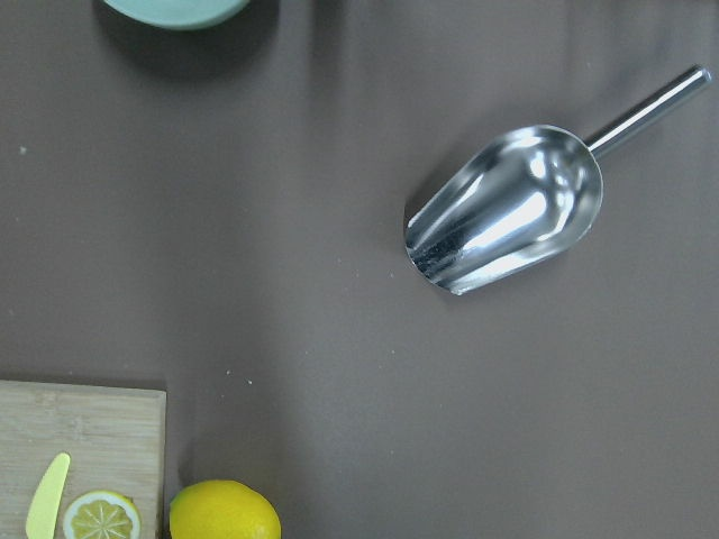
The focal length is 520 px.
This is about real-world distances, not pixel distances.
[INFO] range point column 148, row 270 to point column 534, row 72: 13.3 in.
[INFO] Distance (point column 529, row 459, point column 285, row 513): 8.3 in.
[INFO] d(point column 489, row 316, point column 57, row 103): 14.6 in.
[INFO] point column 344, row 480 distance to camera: 17.2 in.
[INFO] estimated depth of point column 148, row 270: 16.0 in.
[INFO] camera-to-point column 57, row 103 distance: 15.3 in.
